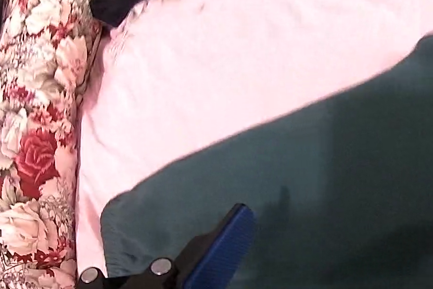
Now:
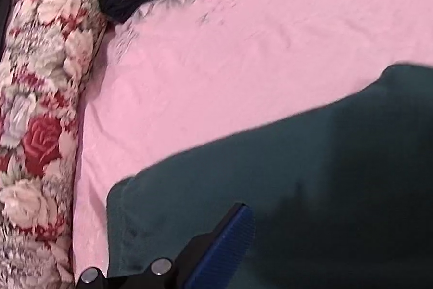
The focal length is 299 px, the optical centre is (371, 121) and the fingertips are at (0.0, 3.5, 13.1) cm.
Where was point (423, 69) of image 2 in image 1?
out of view
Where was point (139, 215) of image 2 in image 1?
[136, 233]
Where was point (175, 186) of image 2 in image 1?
[175, 199]
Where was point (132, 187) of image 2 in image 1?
[128, 202]
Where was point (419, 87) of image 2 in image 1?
out of view
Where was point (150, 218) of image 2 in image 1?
[147, 235]
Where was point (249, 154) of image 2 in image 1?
[259, 155]
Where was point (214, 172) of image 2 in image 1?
[219, 179]
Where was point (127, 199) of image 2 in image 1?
[124, 215]
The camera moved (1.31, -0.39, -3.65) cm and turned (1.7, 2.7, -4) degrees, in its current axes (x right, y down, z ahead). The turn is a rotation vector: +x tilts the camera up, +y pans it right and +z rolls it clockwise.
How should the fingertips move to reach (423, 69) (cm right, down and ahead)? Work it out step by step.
Match in image 1: out of view, so can't triangulate
Depth by eye ≈ 20.4 cm
Right of the camera ≈ 3.6 cm
Down from the camera ≈ -3.7 cm
Offset = (right, down, depth) − fingertips = (3.6, -3.7, 20.4) − (0.0, 3.5, 13.1) = (3.6, -7.2, 7.3) cm
Between the fingers? no
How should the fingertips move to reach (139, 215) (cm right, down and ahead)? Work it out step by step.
Match in image 1: (136, 233)
Lens distortion: noticeable, but triangulation still works here
Corrected for the turn = (136, 233) rotated by (-1.7, -2.7, 4) degrees = (101, 230)
Disparity in x = 101 − 139 = -38 px
Pixels from centre = 101 − 371 = -270 px
Depth = (focal length × move right − pixels from centre × move ahead) ÷ disparity = (299 × 1.31 − (-270) × (-3.65)) ÷ (-38) = (391.69 − 985.5) ÷ (-38) = -593.81 ÷ (-38) = 15.6 cm
Right of the camera ≈ -16.6 cm
Down from the camera ≈ 6.7 cm
Offset = (right, down, depth) − fingertips = (-16.6, 6.7, 15.6) − (0.0, 3.5, 13.1) = (-16.6, 3.2, 2.5) cm
Between the fingers? no
